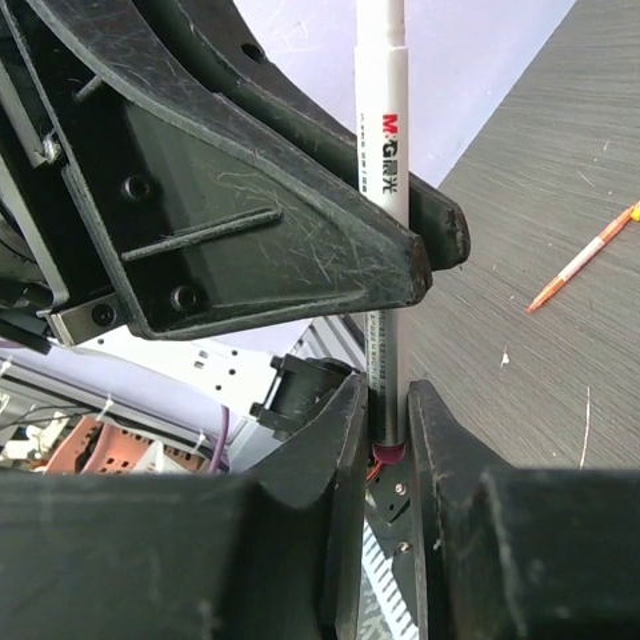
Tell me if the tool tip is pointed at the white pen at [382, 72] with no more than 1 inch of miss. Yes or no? no
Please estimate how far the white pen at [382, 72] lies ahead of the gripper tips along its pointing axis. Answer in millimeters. approx. 15 millimeters
